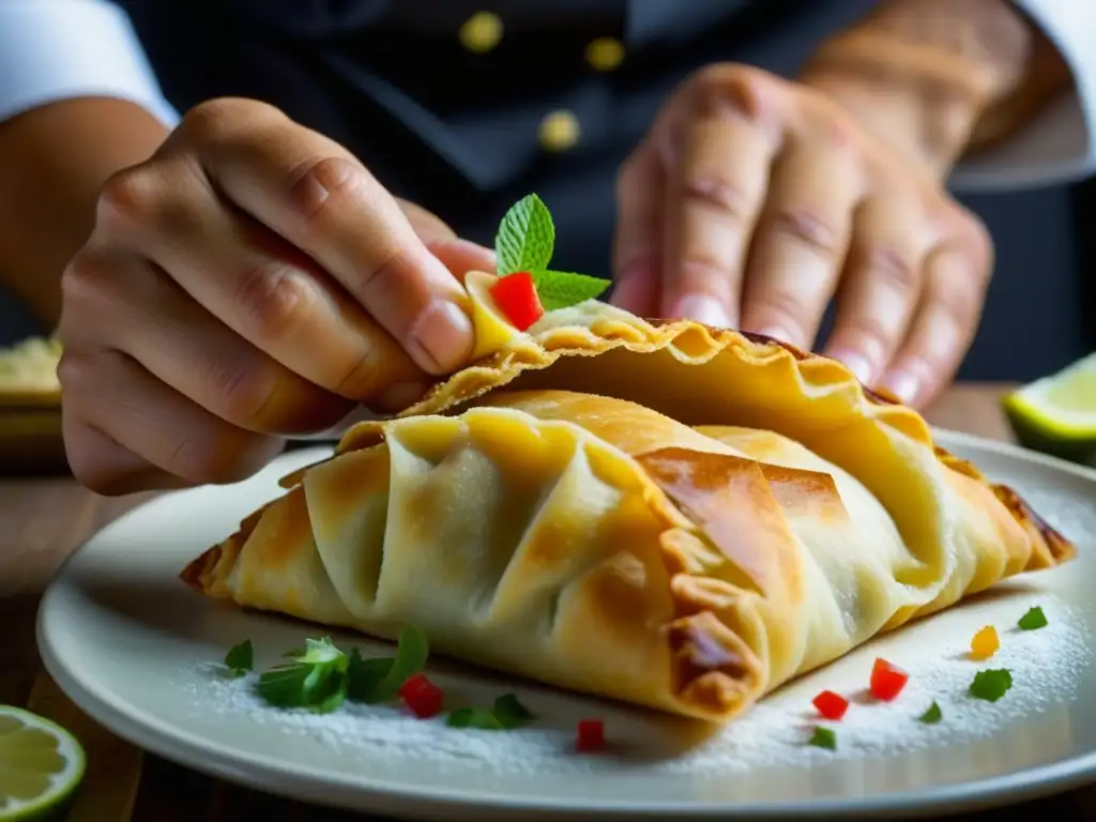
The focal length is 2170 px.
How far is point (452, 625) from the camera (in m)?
0.440
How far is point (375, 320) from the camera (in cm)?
47.4
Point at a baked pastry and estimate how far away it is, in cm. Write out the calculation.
Pixel: (637, 518)
Edge pixels: (189, 564), (1064, 538)
Size in the image = √((1064 - 189)² + (564 - 538)²) = 875 px
Actual size ≈ 18.0 cm
Distance = focal length · actual size / size in the image = 2170 · 18.0 / 875 = 44.6 cm
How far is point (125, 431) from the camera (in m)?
0.521
